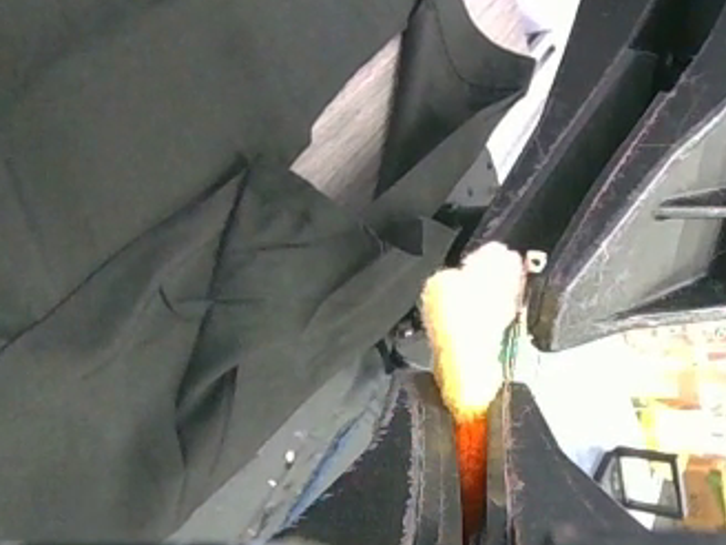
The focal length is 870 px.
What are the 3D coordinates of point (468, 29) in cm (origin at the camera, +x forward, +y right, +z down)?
(59.4, 7.3, -16.6)

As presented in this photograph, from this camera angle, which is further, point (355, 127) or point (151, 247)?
point (355, 127)

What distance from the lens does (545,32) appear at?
2.541 feet

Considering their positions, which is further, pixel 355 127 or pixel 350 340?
pixel 355 127

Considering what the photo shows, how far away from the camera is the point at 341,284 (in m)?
0.400

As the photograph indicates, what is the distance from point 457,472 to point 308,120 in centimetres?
35.6

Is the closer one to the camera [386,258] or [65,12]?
[65,12]

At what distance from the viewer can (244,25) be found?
0.407m

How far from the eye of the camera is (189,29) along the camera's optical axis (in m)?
0.376

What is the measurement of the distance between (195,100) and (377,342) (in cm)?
16.9

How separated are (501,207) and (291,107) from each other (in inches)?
11.33

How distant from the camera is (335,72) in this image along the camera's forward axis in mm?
472

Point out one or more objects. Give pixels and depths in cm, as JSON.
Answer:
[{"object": "garment", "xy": [45, 78], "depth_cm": 31.7}]

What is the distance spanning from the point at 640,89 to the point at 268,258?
230 mm

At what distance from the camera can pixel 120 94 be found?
1.131 ft

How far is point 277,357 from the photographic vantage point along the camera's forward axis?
0.386 meters

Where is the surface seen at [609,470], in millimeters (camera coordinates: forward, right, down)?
(831, 243, 196)

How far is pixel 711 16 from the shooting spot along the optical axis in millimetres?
180
